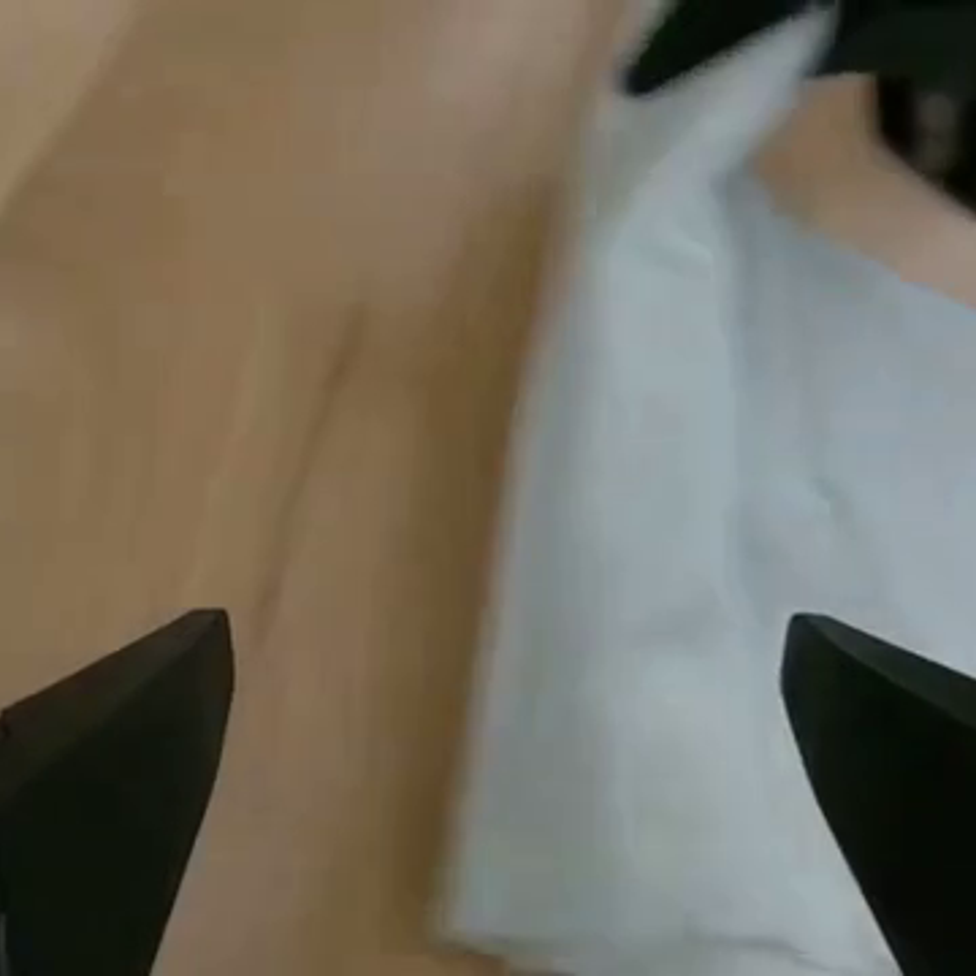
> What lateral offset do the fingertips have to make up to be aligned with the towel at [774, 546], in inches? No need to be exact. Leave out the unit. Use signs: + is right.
+3
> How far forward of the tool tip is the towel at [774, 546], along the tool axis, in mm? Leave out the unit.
98
